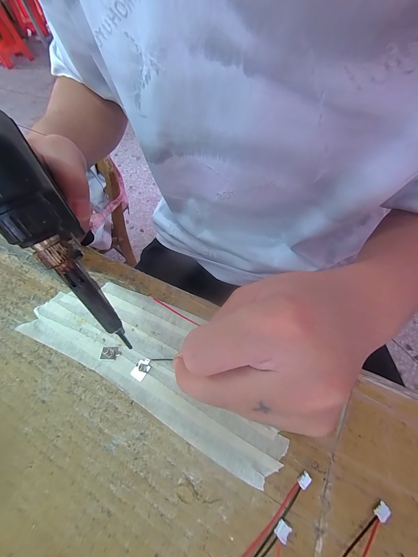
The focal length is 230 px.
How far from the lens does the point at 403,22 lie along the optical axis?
0.115 metres

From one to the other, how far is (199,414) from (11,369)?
139mm

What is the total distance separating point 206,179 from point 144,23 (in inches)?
5.14

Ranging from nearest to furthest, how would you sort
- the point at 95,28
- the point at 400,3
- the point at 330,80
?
the point at 400,3
the point at 330,80
the point at 95,28

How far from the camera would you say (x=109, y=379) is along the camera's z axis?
15.5cm

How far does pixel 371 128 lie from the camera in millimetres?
159

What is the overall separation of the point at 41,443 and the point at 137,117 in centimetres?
27.9

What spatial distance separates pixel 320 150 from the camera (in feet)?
0.616

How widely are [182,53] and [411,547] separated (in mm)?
322

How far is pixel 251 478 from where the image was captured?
0.125 meters

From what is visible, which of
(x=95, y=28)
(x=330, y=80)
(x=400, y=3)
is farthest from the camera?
(x=95, y=28)

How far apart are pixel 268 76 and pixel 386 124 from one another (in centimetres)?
8.6

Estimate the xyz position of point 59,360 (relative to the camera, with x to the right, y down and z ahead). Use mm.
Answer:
(-108, 59, 164)

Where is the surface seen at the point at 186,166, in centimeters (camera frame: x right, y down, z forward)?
(-2.5, -12.8, 26.1)

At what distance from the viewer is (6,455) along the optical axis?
0.137m

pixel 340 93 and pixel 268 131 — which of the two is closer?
pixel 340 93

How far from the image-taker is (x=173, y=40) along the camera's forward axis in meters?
0.164

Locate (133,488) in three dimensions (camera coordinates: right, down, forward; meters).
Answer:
(-0.041, 0.116, 0.126)

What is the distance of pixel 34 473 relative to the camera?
13.2cm

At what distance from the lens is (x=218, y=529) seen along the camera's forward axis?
116 mm

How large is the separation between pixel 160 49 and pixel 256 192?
0.141m

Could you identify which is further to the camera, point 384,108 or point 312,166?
point 312,166

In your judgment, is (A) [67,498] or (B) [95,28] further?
(B) [95,28]
